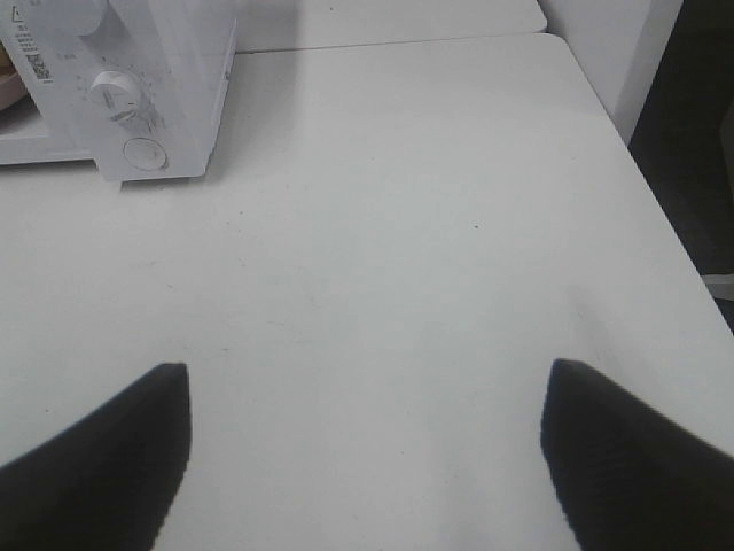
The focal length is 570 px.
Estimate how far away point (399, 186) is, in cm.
53.3
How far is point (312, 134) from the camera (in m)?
0.59
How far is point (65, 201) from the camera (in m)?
0.54
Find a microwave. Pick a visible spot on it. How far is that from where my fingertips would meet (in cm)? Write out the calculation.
Where the fingertips would meet: pixel (367, 401), depth ≈ 12.0 cm
Microwave: pixel (150, 79), depth ≈ 45.2 cm
Ahead = object depth - fingertip depth = 45.2 - 12.0 = 33.2 cm
Right of the fingertips ≈ -16.9 cm
Down from the fingertips ≈ -16.7 cm
Straight-line distance = sqrt(ahead^2 + right^2 + down^2) = sqrt(33.2^2 + (-16.9)^2 + (-16.7)^2) = 40.8 cm
